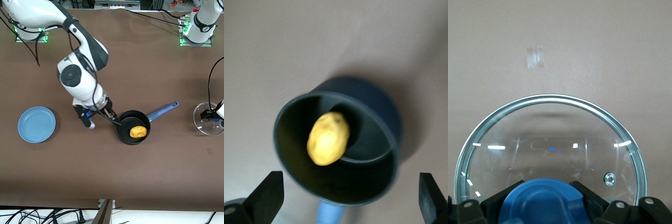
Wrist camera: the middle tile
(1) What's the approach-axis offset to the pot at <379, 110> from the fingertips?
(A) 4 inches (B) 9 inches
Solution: A
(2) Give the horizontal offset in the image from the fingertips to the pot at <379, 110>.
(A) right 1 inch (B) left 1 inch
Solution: A
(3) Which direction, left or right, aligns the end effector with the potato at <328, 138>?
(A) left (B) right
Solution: A
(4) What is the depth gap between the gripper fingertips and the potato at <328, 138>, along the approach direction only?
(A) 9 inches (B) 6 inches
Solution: B
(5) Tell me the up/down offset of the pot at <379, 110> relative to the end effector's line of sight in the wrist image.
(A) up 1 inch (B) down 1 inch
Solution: A
